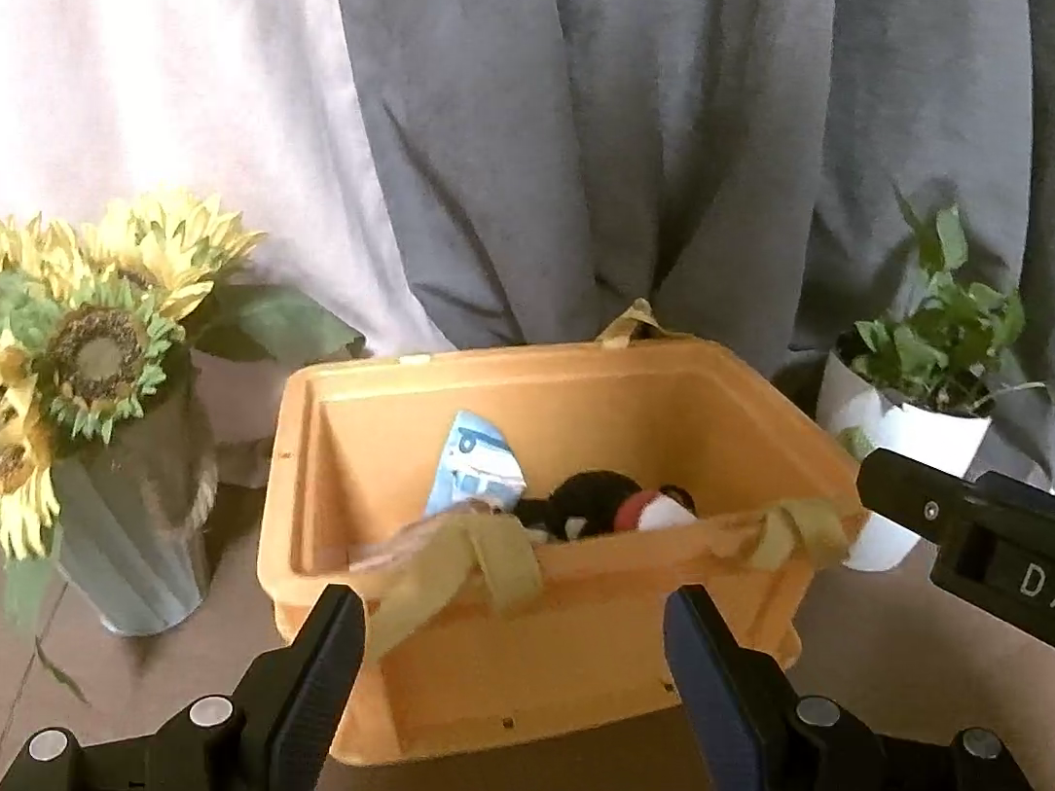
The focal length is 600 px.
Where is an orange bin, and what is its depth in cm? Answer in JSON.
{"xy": [589, 656], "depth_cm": 27.8}
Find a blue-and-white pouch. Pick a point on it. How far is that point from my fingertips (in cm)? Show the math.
Where the fingertips would meet: at (513, 597), depth ≈ 13.1 cm
Blue-and-white pouch: at (473, 462), depth ≈ 36.9 cm
Ahead = object depth - fingertip depth = 36.9 - 13.1 = 23.8 cm
Right of the fingertips ≈ -2.5 cm
Down from the fingertips ≈ -2.2 cm
Total distance = sqrt(ahead^2 + right^2 + down^2) = sqrt(23.8^2 + (-2.5)^2 + (-2.2)^2) = 24.0 cm
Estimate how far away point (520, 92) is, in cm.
32.2
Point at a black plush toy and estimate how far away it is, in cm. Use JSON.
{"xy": [589, 501], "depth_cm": 35.9}
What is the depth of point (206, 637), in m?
0.342
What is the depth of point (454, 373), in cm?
36.3
